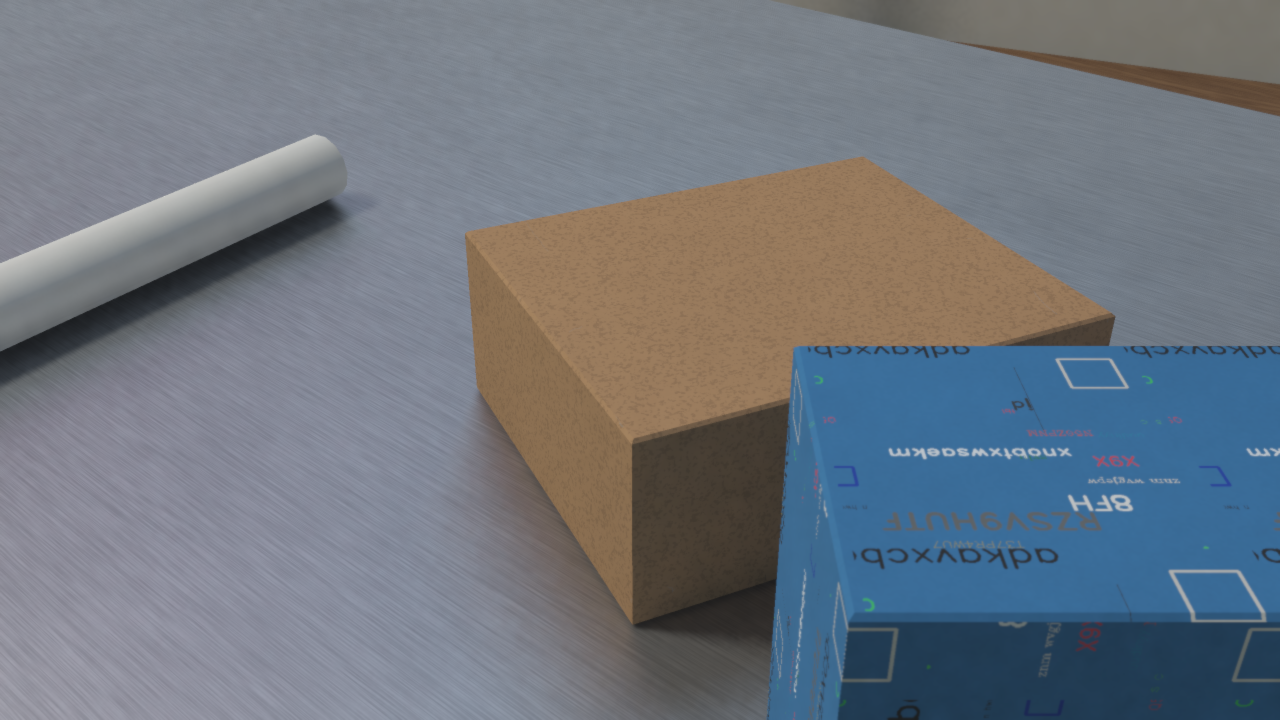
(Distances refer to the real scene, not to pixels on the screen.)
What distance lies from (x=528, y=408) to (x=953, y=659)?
188mm

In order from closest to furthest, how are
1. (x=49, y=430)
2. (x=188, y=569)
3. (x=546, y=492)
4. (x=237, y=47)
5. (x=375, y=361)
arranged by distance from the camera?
(x=188, y=569) → (x=546, y=492) → (x=49, y=430) → (x=375, y=361) → (x=237, y=47)

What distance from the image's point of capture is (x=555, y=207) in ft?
1.626

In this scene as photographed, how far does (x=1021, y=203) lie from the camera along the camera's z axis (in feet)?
1.636

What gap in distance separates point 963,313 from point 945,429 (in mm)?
128

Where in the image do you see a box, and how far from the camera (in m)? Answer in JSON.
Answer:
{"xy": [701, 342], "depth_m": 0.304}

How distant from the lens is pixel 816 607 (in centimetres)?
18.9

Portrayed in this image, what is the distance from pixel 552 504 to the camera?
0.336m

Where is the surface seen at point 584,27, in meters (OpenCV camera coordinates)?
(-0.030, -0.180, 0.695)

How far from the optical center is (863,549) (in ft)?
0.561

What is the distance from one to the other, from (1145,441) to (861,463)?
0.044 meters

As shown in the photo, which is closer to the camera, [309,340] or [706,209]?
[706,209]

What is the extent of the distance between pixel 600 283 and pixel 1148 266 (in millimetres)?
227

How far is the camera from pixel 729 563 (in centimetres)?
30.0

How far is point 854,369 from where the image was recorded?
0.690 ft

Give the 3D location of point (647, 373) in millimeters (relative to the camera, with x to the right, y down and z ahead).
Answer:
(2, 3, 293)

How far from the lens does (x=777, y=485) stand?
29.5 centimetres

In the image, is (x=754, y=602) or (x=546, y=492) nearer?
(x=754, y=602)
